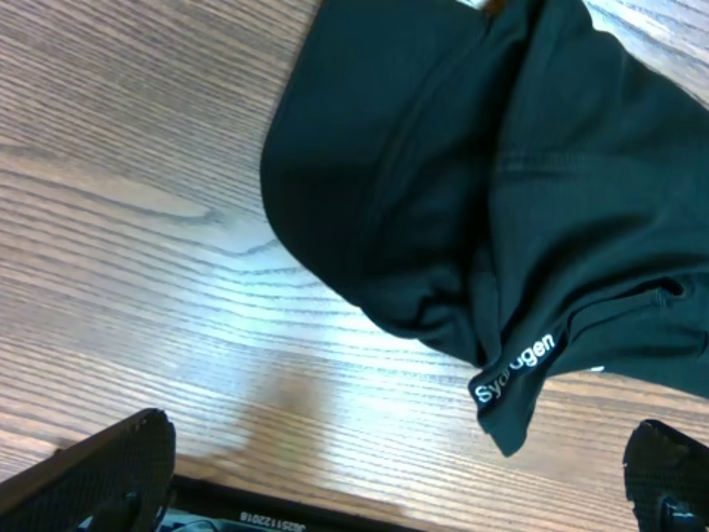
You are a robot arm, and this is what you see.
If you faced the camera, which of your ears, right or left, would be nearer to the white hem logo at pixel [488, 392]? left
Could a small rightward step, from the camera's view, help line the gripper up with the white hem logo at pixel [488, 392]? yes
